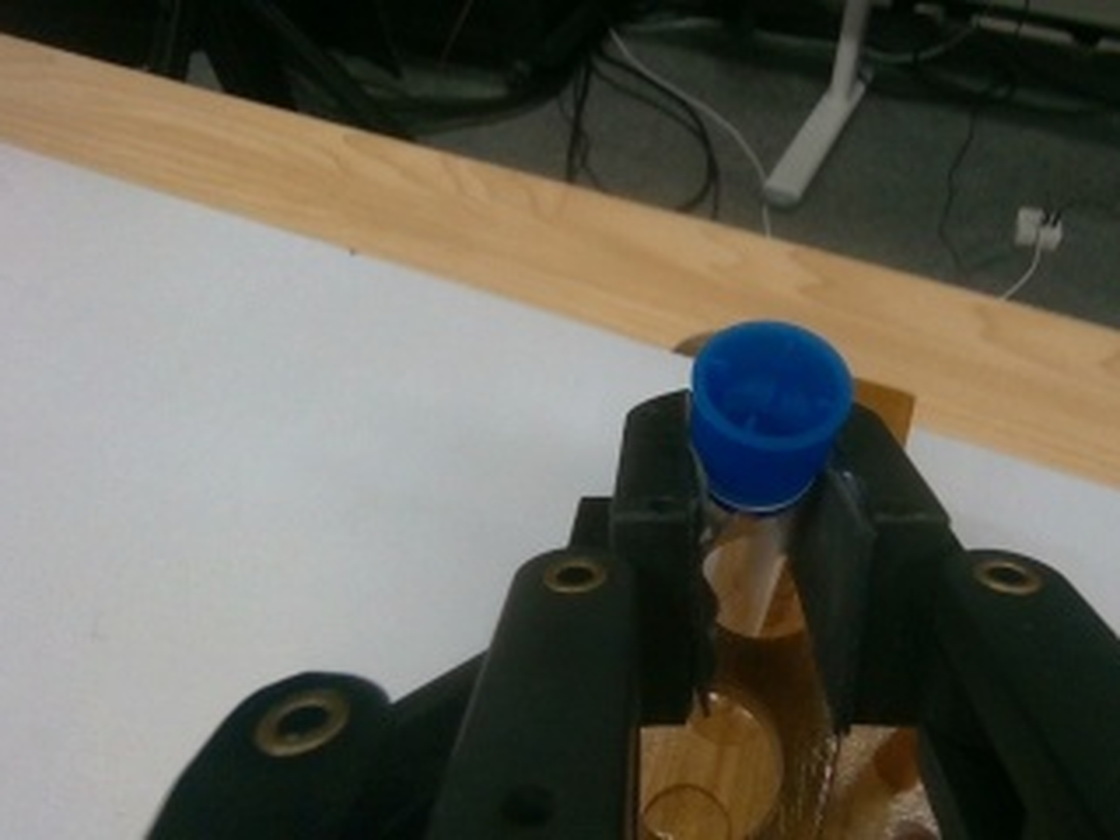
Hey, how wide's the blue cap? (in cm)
1.7 centimetres
